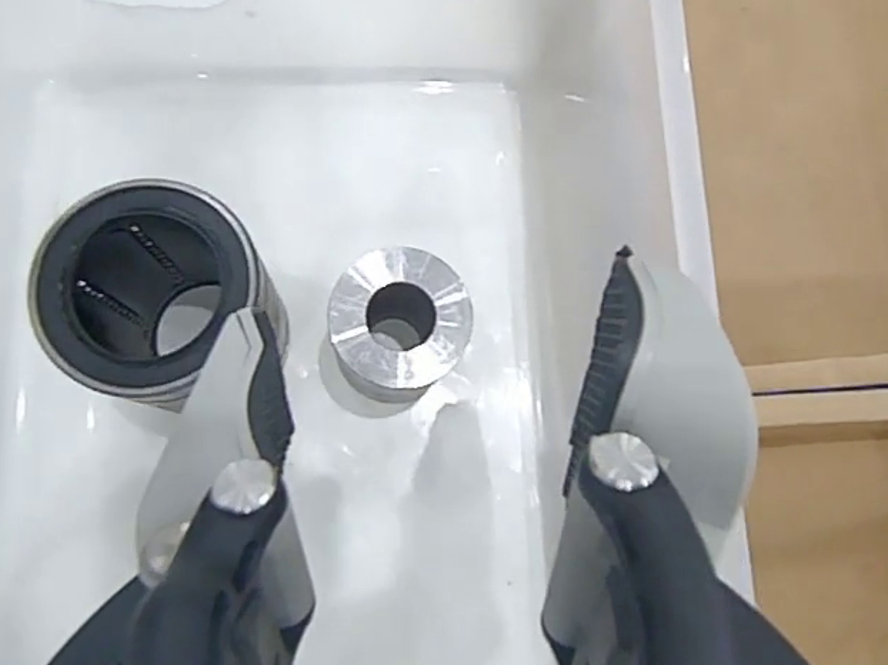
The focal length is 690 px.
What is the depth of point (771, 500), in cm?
23.2
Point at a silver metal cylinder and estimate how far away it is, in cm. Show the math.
Location: (403, 316)
Edge pixels: (339, 364), (457, 274)
Size in the image = sqrt((457 - 339)^2 + (364 - 274)^2) = 148 px
Physical size: about 3.9 cm
Depth = focal length * physical size / size in the image = 690 * 3.9 / 148 = 18.2 cm
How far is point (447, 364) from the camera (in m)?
0.18
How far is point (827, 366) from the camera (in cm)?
17.5
